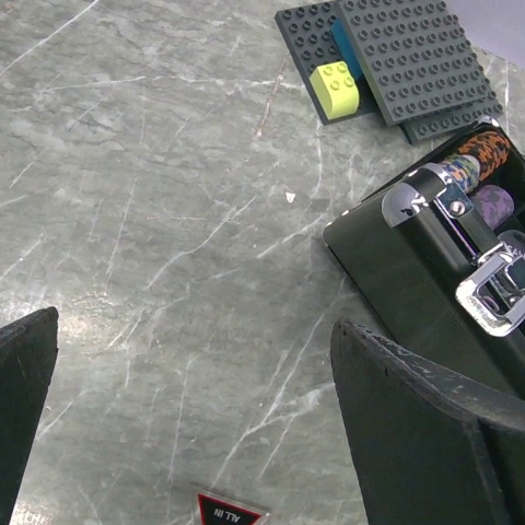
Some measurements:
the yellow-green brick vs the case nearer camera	the case
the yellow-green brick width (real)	4 centimetres
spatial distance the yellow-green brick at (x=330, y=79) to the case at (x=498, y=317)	33 centimetres
